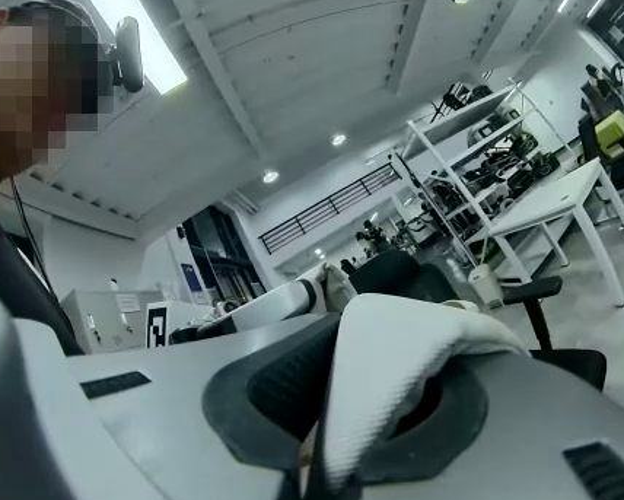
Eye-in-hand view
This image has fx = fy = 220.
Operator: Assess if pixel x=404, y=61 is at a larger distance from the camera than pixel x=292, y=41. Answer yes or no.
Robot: yes
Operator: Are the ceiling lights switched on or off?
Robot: The ceiling lights are switched on.
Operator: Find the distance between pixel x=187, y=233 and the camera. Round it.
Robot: 4.6m
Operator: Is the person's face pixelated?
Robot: Yes, it is pixelated.
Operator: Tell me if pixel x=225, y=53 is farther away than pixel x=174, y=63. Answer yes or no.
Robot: yes
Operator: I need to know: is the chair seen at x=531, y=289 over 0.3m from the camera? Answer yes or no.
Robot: yes
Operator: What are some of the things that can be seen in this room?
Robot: There are a white table, shelves holding equipment, a dark chair with an armrest, a cabinet, a railing and a person with a blurred face.
